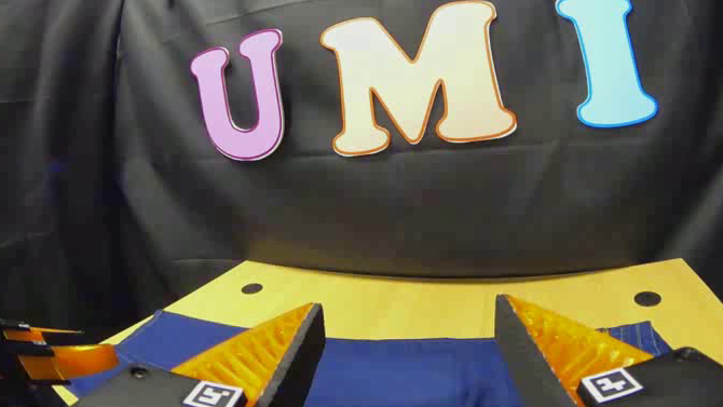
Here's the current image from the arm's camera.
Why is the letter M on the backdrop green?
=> It's actually cream with an orange edge.
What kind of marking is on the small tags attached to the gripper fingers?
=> Black and white square marker patterns
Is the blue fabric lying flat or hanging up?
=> Lying flat
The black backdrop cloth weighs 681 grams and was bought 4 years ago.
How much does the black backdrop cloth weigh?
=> The black backdrop cloth weighs 681 grams.
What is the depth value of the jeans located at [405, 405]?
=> 37.8 centimeters
